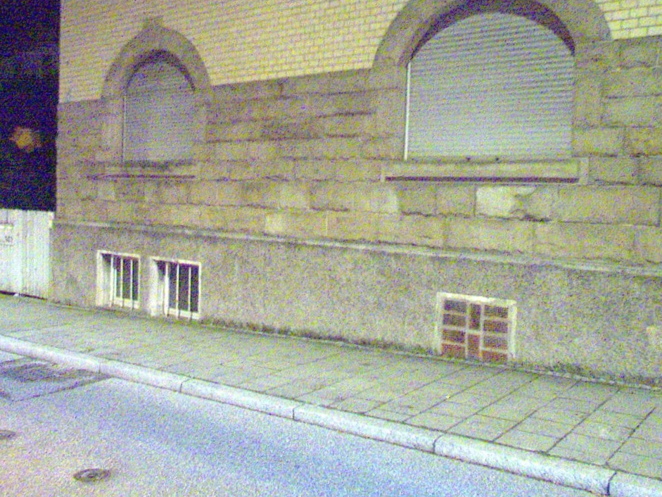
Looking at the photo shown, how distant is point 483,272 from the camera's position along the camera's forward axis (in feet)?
21.4

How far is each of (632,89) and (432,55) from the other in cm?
195

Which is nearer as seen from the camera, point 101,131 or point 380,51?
point 380,51

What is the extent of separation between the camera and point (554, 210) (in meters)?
6.17

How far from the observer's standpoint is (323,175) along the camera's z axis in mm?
7543

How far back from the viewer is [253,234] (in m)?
8.16

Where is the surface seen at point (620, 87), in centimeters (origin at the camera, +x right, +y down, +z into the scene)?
(230, -126, 582)

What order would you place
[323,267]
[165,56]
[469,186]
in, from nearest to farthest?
[469,186] → [323,267] → [165,56]

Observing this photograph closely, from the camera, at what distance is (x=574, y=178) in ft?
20.0

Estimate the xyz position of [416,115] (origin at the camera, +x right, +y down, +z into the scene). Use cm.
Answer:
(86, -130, 716)

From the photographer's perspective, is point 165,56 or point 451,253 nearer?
point 451,253

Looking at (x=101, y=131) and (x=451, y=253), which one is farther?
(x=101, y=131)

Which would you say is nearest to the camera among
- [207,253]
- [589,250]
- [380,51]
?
[589,250]

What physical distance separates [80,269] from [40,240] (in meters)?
1.40

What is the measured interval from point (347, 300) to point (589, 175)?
2.63 metres

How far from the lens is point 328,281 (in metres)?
7.49

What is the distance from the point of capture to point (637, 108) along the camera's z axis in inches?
228

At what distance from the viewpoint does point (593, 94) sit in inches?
235

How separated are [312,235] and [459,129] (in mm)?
1920

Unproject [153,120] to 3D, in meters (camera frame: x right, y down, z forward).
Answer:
(-2.47, -1.73, 9.51)

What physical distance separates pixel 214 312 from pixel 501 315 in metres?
3.61

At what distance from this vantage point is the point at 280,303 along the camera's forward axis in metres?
7.90

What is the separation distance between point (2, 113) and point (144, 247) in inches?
610
